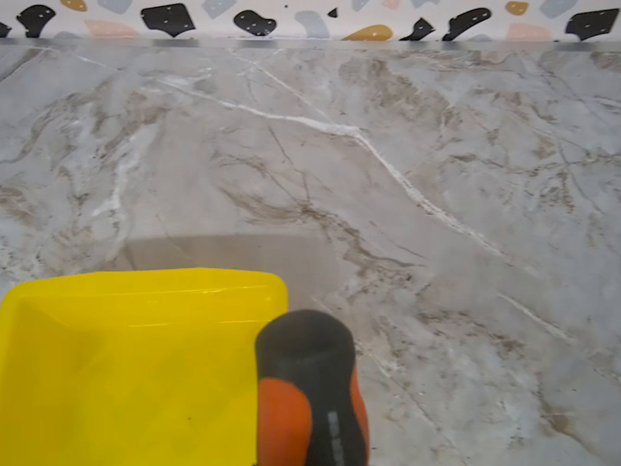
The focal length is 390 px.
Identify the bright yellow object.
It is a plastic bin or tray.
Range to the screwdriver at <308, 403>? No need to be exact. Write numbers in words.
Eight centimetres.
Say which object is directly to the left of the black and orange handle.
The yellow bin
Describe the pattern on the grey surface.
It has a marble-like pattern with white and brownish veins.
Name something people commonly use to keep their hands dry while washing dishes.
Rubber gloves
